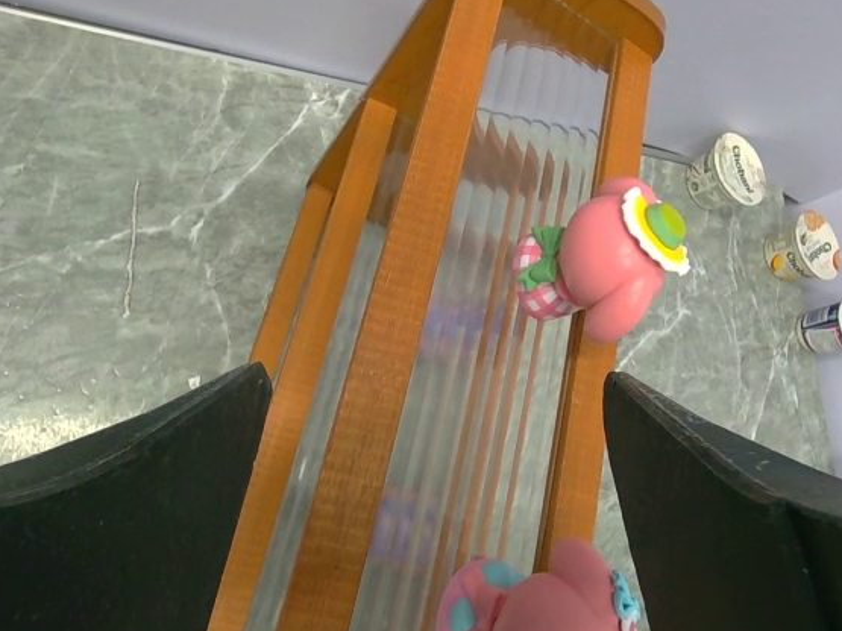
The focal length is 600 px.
### Robot self-check: advance 1 inch in gripper direction; still short of the pink toy at pixel [601, 264]? Return a boolean.
true

### Looking at the gripper, is the pink toy at pixel [601, 264] off to its left or its right?
right

